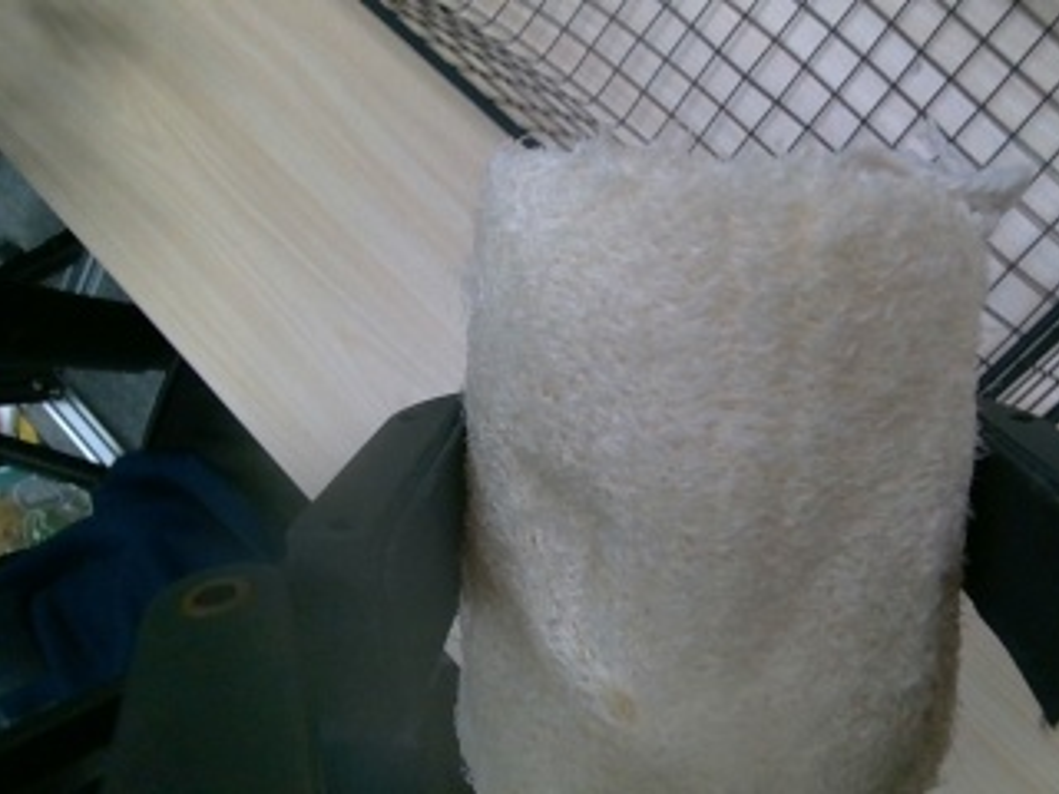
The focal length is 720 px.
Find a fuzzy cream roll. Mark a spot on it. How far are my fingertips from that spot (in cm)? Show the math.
Where the fingertips would meet: pixel (697, 438), depth ≈ 11.2 cm
Fuzzy cream roll: pixel (723, 335), depth ≈ 6.7 cm
Ahead = object depth - fingertip depth = 6.7 - 11.2 = -4.5 cm
Right of the fingertips ≈ -0.1 cm
Down from the fingertips ≈ -1.2 cm
Straight-line distance = √(ahead² + right² + down²) = √((-4.5)² + (-0.1)² + (-1.2)²) = 4.7 cm
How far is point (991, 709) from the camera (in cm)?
22.6
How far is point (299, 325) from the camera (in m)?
0.316
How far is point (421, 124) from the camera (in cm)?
28.2
